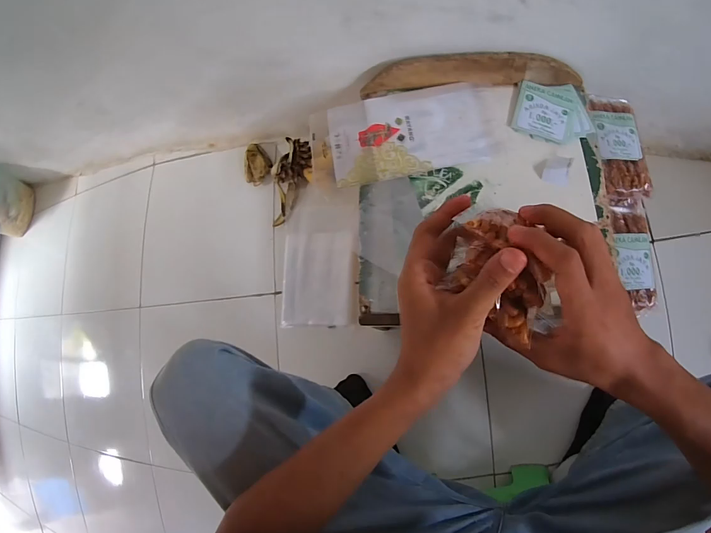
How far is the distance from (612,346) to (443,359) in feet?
0.397

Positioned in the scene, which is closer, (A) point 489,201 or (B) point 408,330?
(B) point 408,330

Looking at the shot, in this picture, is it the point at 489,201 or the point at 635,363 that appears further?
the point at 489,201

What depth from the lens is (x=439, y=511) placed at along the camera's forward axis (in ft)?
1.253

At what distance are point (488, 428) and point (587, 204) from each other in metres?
0.429

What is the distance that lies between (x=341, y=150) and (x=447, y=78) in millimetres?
219

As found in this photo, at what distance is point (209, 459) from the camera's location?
0.322 m

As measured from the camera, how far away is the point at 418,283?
0.277 m

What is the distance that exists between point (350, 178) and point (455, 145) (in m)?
0.174

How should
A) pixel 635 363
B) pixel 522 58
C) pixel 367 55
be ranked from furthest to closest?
pixel 367 55 → pixel 522 58 → pixel 635 363

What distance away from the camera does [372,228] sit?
0.589 metres

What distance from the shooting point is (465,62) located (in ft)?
1.789

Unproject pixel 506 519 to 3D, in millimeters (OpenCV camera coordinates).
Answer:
(176, 317, 376)

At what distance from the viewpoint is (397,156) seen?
0.585 metres

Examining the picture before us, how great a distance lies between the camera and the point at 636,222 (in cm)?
55.7

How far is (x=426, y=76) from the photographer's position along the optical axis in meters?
0.586

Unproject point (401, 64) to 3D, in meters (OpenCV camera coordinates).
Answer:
(0.069, -0.333, 0.574)

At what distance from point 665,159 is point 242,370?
959mm

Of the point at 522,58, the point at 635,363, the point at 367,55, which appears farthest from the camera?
the point at 367,55

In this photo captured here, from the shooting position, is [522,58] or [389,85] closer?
[522,58]

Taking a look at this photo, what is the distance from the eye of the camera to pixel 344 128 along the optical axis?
2.023ft

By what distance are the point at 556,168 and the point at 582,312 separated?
401 mm

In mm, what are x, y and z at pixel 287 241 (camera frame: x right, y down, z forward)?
(-142, -51, 804)
